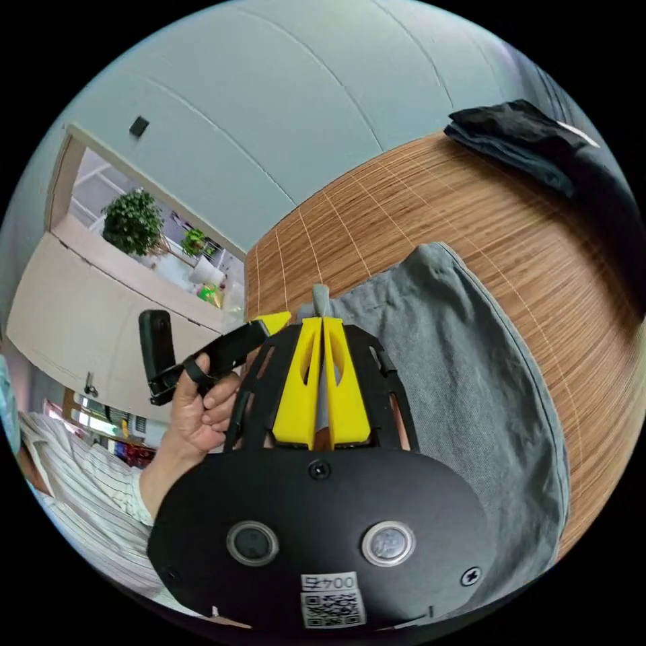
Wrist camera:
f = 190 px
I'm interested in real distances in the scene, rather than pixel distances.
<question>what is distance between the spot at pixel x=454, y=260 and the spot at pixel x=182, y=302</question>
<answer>The distance is about 207.4 centimeters.</answer>
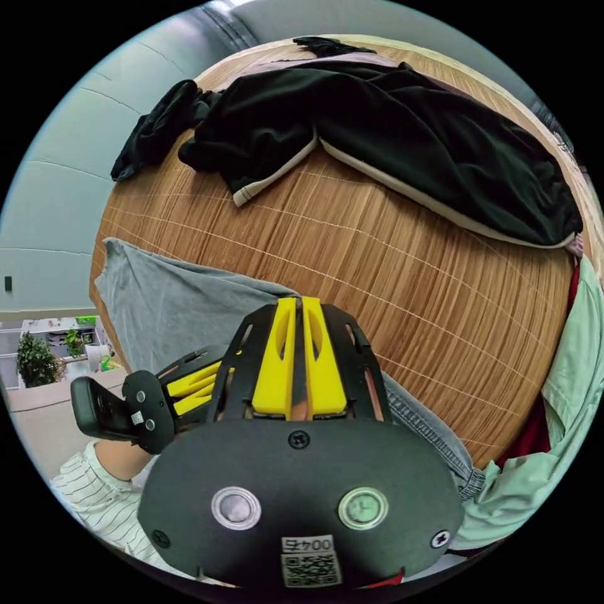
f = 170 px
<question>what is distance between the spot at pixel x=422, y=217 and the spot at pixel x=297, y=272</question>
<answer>The distance is about 17.6 centimeters.</answer>
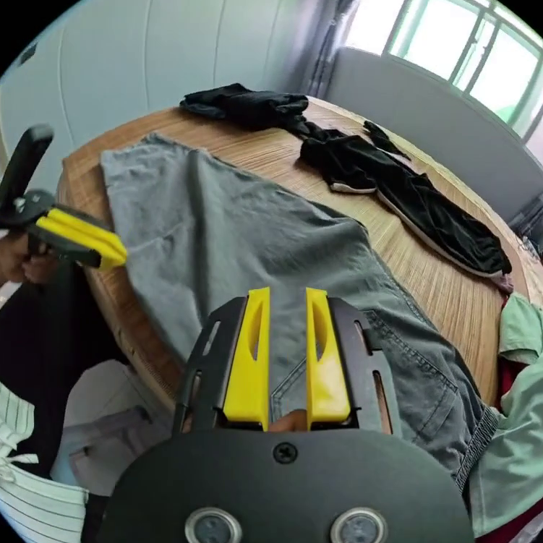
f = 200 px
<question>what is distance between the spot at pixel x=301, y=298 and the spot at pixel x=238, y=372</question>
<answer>The distance is about 23.3 centimeters.</answer>
